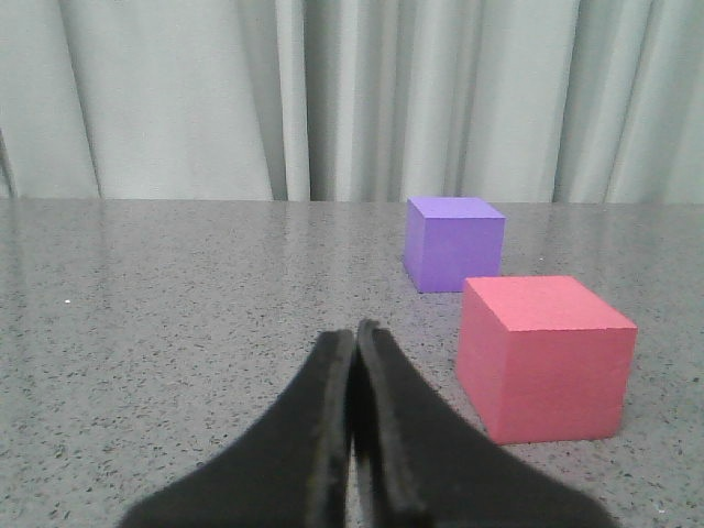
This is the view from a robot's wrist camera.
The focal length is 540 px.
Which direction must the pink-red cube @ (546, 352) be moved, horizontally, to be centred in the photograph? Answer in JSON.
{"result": "left"}
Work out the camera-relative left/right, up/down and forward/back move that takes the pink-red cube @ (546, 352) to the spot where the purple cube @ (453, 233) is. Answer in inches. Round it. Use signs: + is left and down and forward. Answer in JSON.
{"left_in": 0, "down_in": -2, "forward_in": 6}
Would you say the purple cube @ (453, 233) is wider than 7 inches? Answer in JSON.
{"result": false}
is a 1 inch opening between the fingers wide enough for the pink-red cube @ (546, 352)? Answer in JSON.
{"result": false}
